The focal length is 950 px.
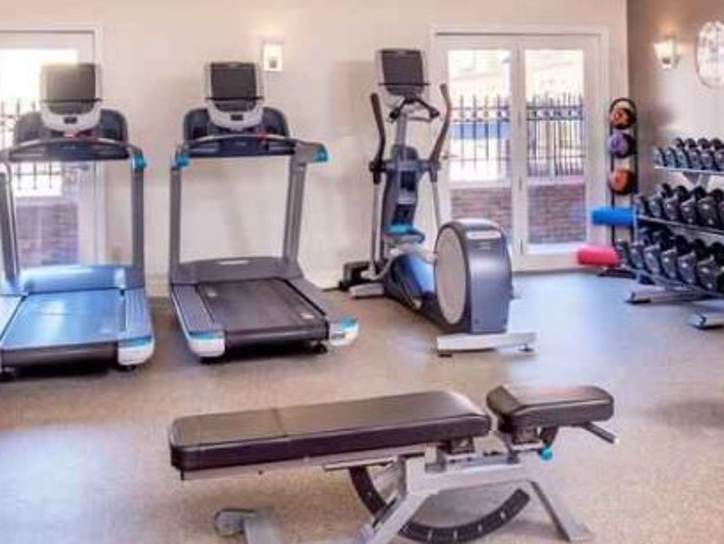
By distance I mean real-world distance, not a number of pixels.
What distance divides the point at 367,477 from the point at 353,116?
5400 millimetres

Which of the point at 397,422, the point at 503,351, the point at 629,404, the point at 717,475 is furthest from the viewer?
the point at 503,351

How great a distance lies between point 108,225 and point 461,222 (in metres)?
3.15

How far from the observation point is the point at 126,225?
7632mm

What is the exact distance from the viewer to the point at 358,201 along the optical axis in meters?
8.11

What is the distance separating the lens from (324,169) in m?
8.02

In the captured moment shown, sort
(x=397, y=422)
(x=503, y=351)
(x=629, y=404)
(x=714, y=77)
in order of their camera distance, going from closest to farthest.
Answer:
1. (x=397, y=422)
2. (x=629, y=404)
3. (x=503, y=351)
4. (x=714, y=77)

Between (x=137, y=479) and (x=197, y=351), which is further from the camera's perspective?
(x=197, y=351)

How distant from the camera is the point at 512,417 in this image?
9.64 feet

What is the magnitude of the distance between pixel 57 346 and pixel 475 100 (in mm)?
4621

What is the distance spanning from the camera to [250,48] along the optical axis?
7.78 meters

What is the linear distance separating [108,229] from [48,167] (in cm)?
66

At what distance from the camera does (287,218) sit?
269 inches

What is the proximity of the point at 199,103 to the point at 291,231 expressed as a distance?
1.60m

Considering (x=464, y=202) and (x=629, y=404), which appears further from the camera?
(x=464, y=202)

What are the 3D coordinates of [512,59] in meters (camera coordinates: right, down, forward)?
(1.35, -1.90, 8.45)

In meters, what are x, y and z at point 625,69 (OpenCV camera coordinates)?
(2.42, -1.85, 8.62)

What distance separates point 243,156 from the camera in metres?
6.99

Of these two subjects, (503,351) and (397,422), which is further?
(503,351)

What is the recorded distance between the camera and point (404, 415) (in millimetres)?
2921

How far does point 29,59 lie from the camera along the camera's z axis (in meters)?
7.50

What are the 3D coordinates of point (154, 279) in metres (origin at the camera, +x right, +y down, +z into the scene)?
(-1.67, 0.06, 7.75)

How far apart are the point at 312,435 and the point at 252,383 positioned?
7.66 feet
